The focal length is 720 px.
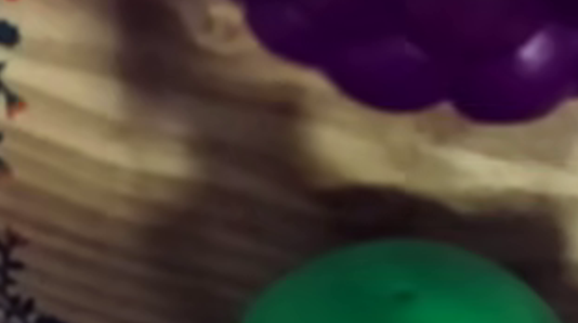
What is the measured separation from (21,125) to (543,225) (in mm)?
111

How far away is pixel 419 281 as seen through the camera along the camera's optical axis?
10.6cm

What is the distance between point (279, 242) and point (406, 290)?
5.0 centimetres

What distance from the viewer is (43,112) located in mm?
142

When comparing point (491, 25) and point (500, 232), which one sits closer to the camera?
point (491, 25)

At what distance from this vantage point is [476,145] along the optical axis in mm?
141

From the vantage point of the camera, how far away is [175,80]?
141mm

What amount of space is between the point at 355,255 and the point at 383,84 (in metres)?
0.029

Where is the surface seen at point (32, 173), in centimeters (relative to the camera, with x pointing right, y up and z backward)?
(-5.4, -0.2, -14.6)

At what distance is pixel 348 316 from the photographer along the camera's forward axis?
0.103 metres

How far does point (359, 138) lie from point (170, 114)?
38 millimetres

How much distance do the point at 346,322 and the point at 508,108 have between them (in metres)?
0.039

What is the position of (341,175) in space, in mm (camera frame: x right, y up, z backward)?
(11, -3, -145)

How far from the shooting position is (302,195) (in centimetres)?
14.7

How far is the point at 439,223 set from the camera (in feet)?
0.480

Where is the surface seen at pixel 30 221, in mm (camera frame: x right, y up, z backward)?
(-56, -12, -148)

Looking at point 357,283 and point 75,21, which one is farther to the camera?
point 75,21

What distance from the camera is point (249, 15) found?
0.109 m

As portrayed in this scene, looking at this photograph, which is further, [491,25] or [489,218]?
[489,218]

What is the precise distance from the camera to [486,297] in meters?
0.105
